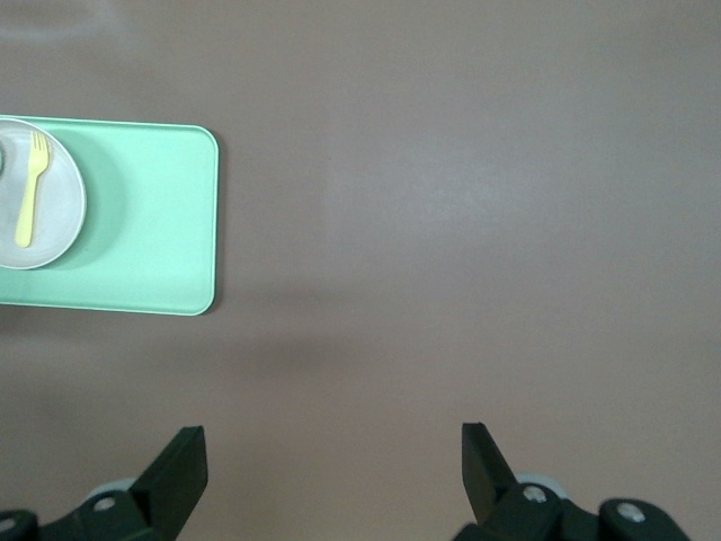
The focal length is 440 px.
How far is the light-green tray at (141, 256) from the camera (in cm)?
62.8
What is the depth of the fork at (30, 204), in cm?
62.4
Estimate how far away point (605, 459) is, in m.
0.633
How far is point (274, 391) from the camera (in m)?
0.637
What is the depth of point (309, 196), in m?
0.610
